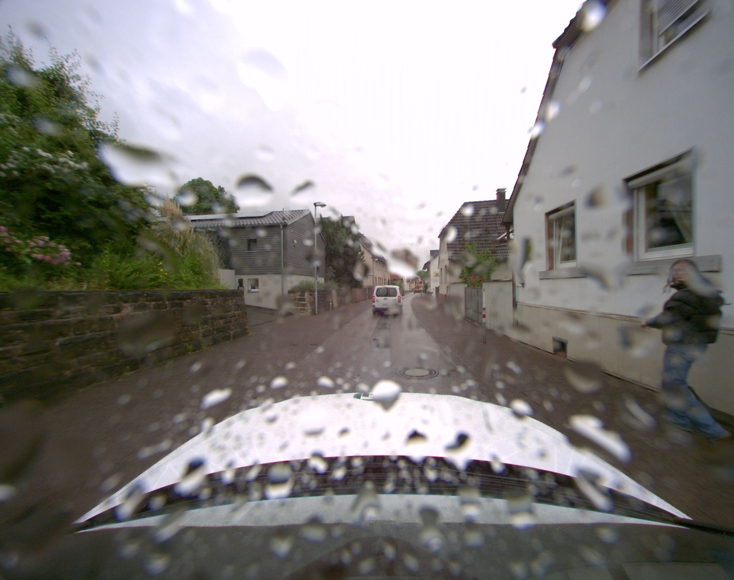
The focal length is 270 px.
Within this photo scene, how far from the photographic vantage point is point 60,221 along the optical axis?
5.16 m

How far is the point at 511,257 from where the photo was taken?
24.2 feet

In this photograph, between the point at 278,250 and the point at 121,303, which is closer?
the point at 121,303

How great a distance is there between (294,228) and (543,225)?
13752 millimetres

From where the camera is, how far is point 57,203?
523 centimetres

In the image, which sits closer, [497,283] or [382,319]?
[497,283]

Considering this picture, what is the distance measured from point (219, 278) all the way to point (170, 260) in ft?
5.69

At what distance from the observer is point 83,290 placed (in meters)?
4.87

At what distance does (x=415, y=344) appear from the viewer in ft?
25.5

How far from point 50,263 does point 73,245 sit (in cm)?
111

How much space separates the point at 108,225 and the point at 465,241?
19007mm

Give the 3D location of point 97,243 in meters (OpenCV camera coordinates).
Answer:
(-6.22, -1.00, 6.23)

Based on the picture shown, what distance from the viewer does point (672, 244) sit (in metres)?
3.70

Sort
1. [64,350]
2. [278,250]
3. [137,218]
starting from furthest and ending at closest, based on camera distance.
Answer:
[278,250], [137,218], [64,350]

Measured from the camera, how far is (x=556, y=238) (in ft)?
20.1

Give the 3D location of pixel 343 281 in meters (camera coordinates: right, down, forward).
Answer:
(-2.61, -0.64, 25.14)

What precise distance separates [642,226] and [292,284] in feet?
49.8

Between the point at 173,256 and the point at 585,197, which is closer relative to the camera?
the point at 585,197

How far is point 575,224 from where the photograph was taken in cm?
514

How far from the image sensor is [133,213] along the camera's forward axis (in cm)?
615

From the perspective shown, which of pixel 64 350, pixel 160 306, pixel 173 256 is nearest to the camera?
pixel 64 350

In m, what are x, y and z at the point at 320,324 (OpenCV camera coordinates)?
(-2.14, 1.50, 11.43)

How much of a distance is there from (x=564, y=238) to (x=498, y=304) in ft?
11.1
